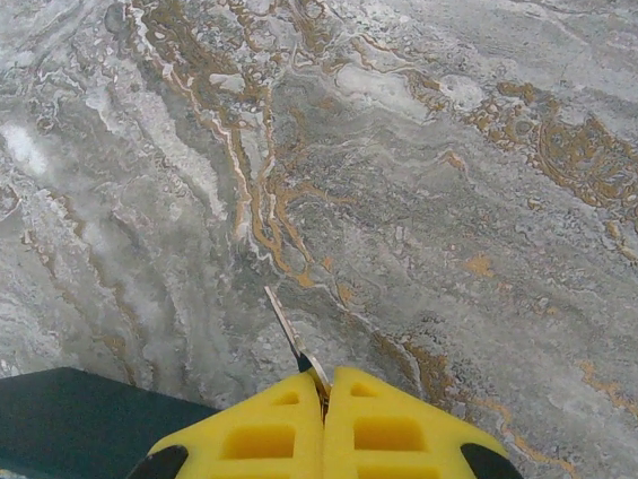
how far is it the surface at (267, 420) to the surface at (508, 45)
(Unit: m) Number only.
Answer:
0.159
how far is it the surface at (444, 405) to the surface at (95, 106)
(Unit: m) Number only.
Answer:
0.185
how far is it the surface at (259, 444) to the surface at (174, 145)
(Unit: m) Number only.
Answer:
0.139
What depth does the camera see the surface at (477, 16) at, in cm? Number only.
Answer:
16.8
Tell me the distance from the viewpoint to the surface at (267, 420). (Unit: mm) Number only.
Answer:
72
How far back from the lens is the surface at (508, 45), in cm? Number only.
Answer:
16.4
